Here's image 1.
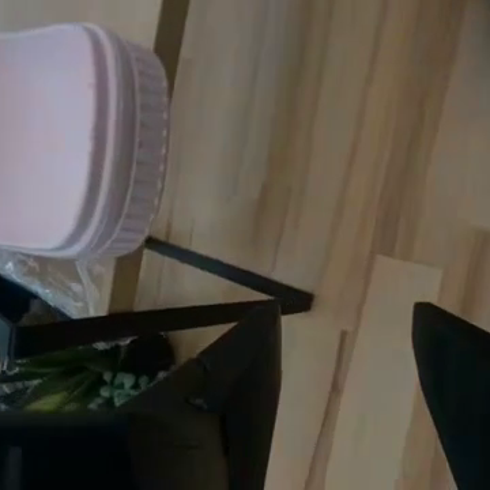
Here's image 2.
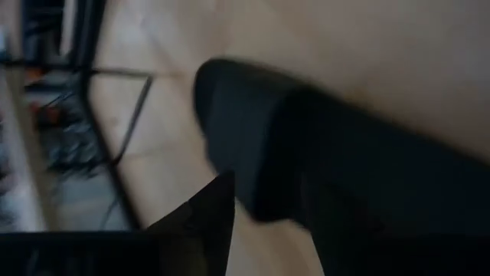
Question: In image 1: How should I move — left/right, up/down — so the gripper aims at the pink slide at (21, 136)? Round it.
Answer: Left: 11 centimeters, up: 4 centimeters.

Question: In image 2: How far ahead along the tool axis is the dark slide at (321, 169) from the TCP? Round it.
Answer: ~5 centimeters.

